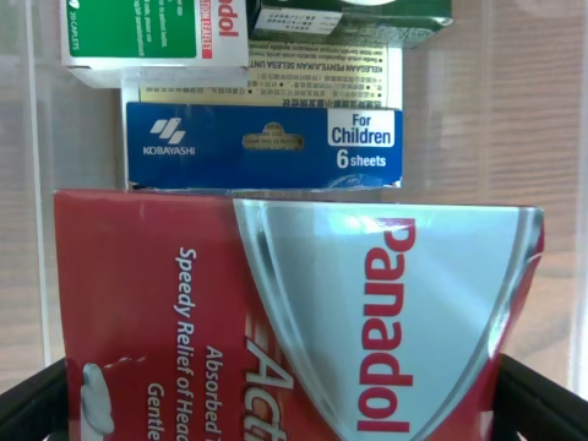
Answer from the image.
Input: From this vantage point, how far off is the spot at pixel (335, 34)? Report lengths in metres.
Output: About 0.134m.
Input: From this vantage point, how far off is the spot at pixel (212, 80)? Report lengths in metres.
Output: About 0.125m.
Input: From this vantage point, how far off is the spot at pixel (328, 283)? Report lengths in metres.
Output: About 0.066m.
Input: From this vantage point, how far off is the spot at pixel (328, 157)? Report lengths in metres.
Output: About 0.146m.
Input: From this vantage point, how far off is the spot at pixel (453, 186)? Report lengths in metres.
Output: About 0.190m.
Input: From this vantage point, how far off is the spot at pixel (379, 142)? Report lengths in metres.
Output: About 0.150m.
